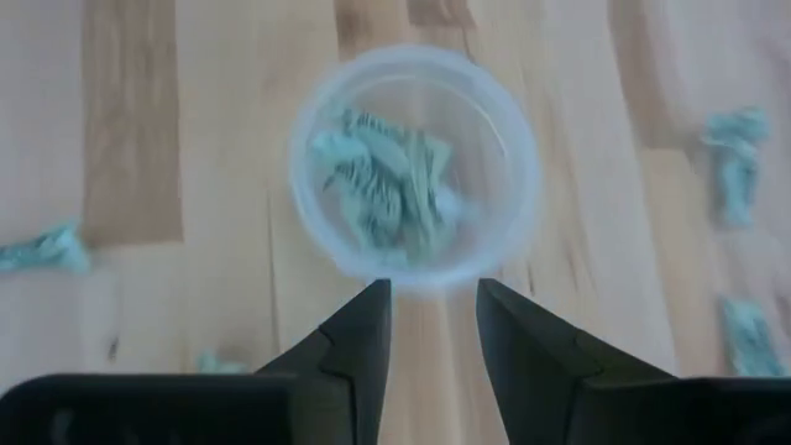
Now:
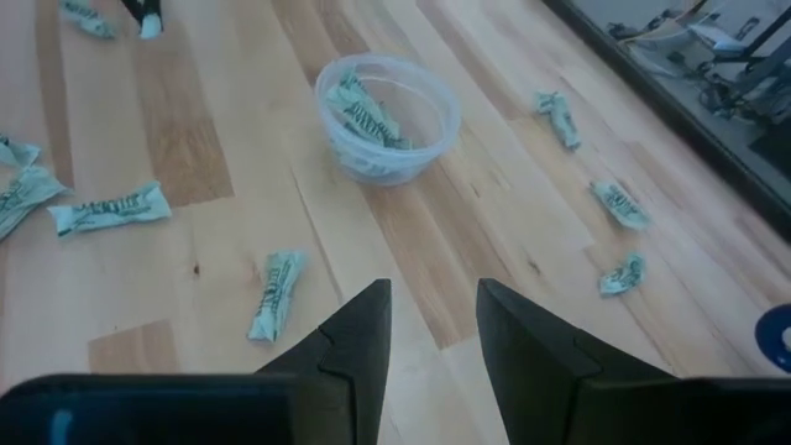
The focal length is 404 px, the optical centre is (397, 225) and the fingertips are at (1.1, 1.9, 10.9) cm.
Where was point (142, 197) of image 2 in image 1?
[51, 241]
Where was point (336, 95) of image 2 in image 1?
[328, 145]
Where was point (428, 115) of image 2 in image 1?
[494, 151]
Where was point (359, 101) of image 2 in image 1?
[362, 155]
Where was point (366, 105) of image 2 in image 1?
[376, 157]
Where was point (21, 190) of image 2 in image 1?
out of view
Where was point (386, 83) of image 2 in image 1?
[441, 88]
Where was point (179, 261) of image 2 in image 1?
[95, 333]
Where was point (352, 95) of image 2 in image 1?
[353, 146]
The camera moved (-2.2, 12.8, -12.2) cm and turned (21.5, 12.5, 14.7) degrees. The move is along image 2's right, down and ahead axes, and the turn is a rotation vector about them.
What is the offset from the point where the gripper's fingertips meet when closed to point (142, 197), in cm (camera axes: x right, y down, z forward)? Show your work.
Same point in image 1: (51, 241)
Lens distortion: small
Without the rotation = (51, 241) rotated by (-21.5, -12.5, -14.7) degrees = (-177, 583)
Parallax in y = 583 - 197 = 386 px
Pixels from centre = 583 - 225 = 358 px
Depth = (focal length · move down - pixels from centre · move ahead) / parallax = (404 · 12.8 - 358 · (-12.2)) / 386 = (5171.2 - (-4367.6)) / 386 = 9538.8 / 386 = 24.7 cm
Right of the camera = (x - centre x) · depth / focal length = (142 - 397) · 24.7 / 404 = -15.6 cm
Down from the camera = (y - centre y) · depth / focal length = (197 - 225) · 24.7 / 404 = -1.7 cm
From the fingertips = (right, down, depth) - fingertips = (-15.6, -1.7, 24.7) - (1.1, 1.9, 10.9) = (-16.7, -3.6, 13.8) cm
Would the fingertips close on that exact spot? no
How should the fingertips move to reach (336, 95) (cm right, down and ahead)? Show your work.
Same point in image 1: (328, 145)
Lens distortion: small
Without the rotation = (328, 145) rotated by (-21.5, -12.5, -14.7) degrees = (232, 331)
Parallax in y = 331 - 95 = 236 px
Pixels from centre = 331 - 225 = 106 px
Depth = (focal length · move down - pixels from centre · move ahead) / parallax = (404 · 12.8 - 106 · (-12.2)) / 236 = (5171.2 - (-1293.2)) / 236 = 6464.4 / 236 = 27.4 cm
Right of the camera = (x - centre x) · depth / focal length = (336 - 397) · 27.4 / 404 = -4.1 cm
Down from the camera = (y - centre y) · depth / focal length = (95 - 225) · 27.4 / 404 = -8.8 cm
From the fingertips = (right, down, depth) - fingertips = (-4.1, -8.8, 27.4) - (1.1, 1.9, 10.9) = (-5.2, -10.7, 16.5) cm
Would the fingertips close on that exact spot? no
